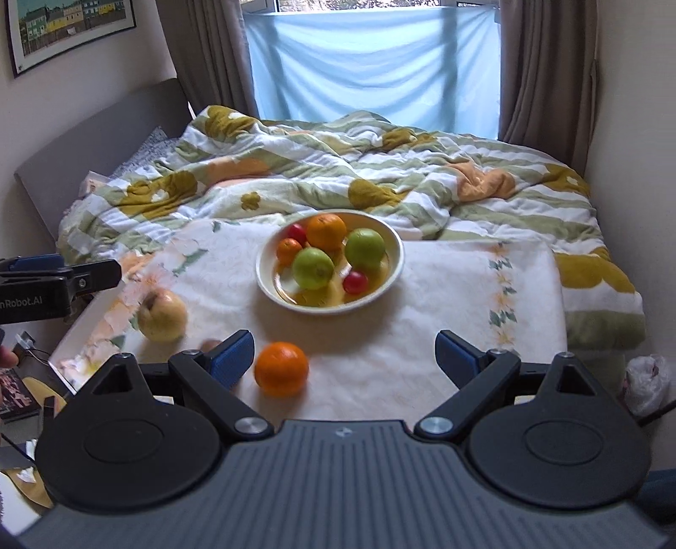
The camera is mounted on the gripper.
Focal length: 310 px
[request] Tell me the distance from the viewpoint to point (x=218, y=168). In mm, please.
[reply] 1008 mm.
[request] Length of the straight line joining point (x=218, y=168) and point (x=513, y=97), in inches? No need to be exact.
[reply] 49 in.
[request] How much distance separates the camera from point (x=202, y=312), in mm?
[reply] 391 mm.
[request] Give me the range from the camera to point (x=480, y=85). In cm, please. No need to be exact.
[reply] 122 cm.
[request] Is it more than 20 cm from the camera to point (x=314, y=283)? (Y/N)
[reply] Y.
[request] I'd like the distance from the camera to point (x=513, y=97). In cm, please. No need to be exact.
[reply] 108 cm.
